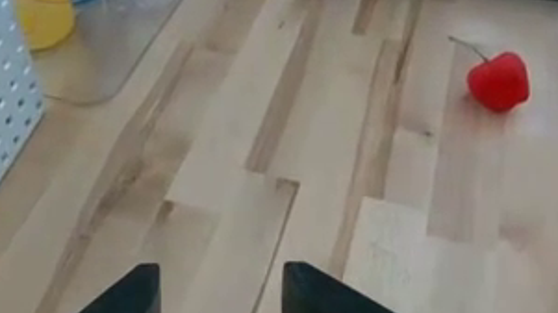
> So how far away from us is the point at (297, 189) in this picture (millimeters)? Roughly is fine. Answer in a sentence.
Seen from the camera, the point at (297, 189) lies at a depth of 434mm.
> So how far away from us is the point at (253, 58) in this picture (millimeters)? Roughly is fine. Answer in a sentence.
Seen from the camera, the point at (253, 58) lies at a depth of 535mm.
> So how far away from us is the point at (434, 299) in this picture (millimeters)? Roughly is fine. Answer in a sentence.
Seen from the camera, the point at (434, 299) lies at a depth of 379mm.
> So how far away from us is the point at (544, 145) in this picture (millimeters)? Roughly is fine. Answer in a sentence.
Seen from the camera, the point at (544, 145) lies at a depth of 473mm.
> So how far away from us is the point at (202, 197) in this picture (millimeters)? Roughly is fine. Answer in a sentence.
Seen from the camera, the point at (202, 197) lies at a depth of 424mm.
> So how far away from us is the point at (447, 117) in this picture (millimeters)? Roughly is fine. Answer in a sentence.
Seen from the camera, the point at (447, 117) lies at a depth of 490mm.
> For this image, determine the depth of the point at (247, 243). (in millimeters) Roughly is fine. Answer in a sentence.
The image puts the point at (247, 243) at a depth of 400mm.
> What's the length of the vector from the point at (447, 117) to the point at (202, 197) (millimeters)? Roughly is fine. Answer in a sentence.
Measured in 3D, the distance from the point at (447, 117) to the point at (202, 197) is 201mm.
